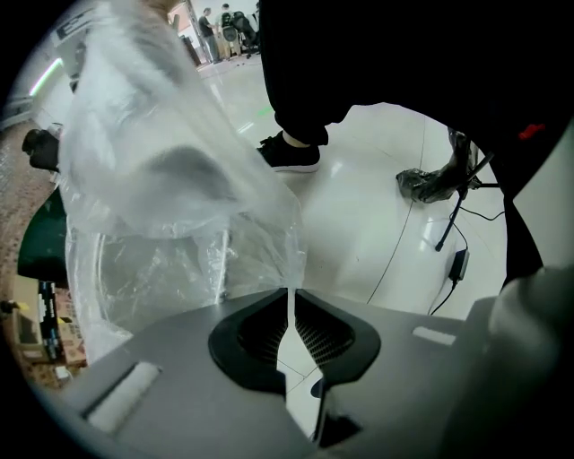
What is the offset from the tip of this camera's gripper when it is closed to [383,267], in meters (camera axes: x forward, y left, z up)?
(0.228, -0.264, -0.072)

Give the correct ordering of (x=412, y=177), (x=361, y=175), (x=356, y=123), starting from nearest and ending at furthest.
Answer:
(x=412, y=177) → (x=361, y=175) → (x=356, y=123)

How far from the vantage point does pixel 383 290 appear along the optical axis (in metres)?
0.318

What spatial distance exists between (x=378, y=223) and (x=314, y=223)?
207mm

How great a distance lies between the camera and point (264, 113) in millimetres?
638

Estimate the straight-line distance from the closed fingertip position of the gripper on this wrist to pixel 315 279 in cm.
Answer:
26.3

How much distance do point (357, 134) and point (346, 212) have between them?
40.9cm

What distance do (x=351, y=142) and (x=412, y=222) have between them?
39.4 cm

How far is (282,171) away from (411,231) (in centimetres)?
48.6

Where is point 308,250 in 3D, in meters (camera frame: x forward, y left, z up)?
(0.373, -0.052, -0.073)

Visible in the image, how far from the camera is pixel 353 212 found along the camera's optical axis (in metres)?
0.397

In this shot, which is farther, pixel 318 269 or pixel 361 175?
pixel 361 175

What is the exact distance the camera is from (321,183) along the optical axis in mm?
438

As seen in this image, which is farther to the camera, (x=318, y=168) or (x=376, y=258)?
(x=318, y=168)

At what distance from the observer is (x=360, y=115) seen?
1.857 feet

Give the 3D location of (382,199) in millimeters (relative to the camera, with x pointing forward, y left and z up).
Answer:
(404, -315, 85)

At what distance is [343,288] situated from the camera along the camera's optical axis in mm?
333

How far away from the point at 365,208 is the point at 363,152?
25.8 cm

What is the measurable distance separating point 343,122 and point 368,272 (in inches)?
26.51

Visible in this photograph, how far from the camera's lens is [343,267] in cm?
35.0

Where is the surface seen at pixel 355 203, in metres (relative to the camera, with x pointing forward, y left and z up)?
(0.407, -0.211, 0.068)

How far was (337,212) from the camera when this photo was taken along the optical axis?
401mm

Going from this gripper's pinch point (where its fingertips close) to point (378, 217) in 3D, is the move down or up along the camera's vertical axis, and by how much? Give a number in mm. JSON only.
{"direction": "up", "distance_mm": 76}

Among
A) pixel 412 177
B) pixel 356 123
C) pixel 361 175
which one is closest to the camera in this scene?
pixel 412 177

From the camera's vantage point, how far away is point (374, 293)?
318mm

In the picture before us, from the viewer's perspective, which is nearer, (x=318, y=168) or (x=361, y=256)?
(x=361, y=256)
